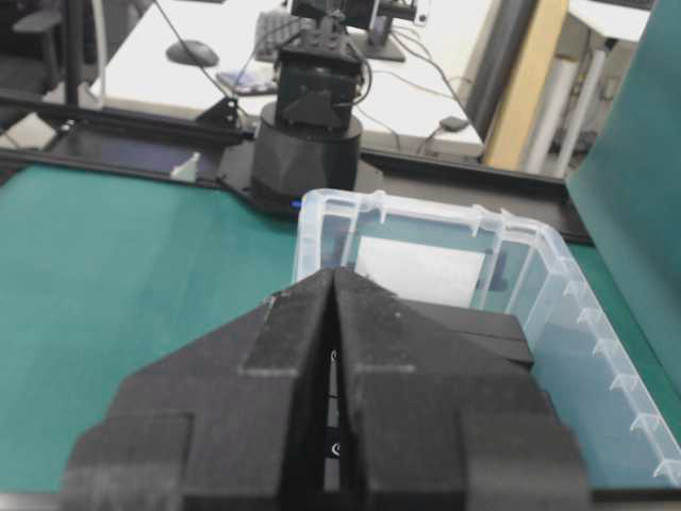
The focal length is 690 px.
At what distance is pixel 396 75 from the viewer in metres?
1.378

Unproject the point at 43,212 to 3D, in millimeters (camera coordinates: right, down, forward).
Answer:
(-300, -55, 707)

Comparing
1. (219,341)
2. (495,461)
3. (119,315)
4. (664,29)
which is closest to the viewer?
(495,461)

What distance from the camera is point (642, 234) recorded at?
2.301ft

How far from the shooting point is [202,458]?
7.8 cm

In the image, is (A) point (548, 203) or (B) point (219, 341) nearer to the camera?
(B) point (219, 341)

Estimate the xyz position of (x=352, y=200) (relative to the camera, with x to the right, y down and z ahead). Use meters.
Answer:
(0.011, -0.047, 0.496)

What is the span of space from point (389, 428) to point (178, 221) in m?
0.684

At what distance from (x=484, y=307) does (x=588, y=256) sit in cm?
33.5

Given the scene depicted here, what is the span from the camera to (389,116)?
1160 mm

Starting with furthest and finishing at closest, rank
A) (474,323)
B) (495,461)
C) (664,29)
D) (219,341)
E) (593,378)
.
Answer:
(664,29) > (474,323) > (593,378) > (219,341) > (495,461)

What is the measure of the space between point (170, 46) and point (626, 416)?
3.574ft

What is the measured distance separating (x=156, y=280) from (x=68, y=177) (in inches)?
8.87

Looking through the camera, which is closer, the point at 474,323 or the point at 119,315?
the point at 474,323

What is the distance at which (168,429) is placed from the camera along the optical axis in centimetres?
8.0

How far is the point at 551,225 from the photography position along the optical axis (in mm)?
846

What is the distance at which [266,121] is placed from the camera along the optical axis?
0.740 m

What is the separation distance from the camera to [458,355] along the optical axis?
0.326ft

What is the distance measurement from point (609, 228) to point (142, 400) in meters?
0.776

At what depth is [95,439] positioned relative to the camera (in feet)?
0.266

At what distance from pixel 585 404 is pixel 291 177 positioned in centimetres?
42.5

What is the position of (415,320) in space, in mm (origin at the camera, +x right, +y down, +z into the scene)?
(13, 9, 116)

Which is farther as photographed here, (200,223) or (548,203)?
(548,203)
